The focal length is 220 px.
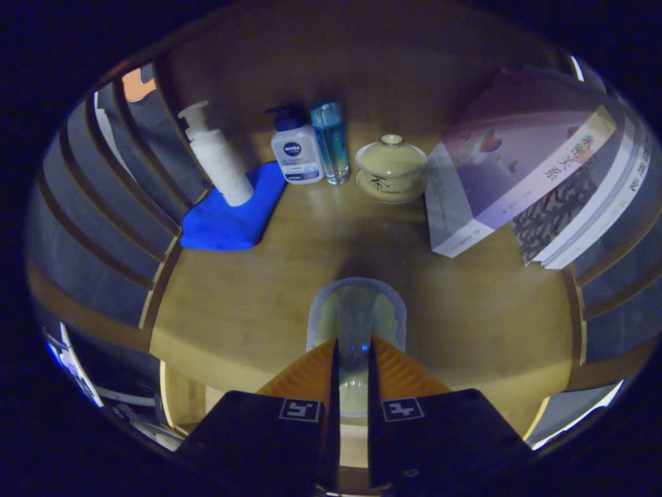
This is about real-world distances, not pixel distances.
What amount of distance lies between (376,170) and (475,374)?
245 mm

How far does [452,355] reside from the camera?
14.6cm

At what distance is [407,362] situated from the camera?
0.10 m

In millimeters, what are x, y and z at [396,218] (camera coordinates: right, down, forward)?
(74, -39, 242)

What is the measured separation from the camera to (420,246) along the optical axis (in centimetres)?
21.5

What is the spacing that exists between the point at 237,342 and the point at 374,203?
0.769 feet

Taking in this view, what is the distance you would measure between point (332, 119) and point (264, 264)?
19.1 centimetres

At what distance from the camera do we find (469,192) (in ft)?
0.50

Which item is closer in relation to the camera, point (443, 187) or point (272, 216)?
point (443, 187)

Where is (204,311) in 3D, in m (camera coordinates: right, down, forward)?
(-0.147, 0.080, 0.214)

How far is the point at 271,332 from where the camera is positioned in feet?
0.62

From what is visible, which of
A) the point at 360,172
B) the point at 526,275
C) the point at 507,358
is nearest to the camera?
the point at 507,358

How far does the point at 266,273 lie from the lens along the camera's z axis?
228 mm

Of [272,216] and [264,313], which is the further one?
[272,216]

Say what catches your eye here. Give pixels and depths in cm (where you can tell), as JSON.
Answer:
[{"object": "lidded cup", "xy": [390, 167], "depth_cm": 20.6}, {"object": "clear glass", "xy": [356, 314]}, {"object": "table", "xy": [240, 310], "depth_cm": 20.8}]

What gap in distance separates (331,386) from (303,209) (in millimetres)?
232

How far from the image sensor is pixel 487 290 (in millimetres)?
170

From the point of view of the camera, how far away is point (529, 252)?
163 millimetres
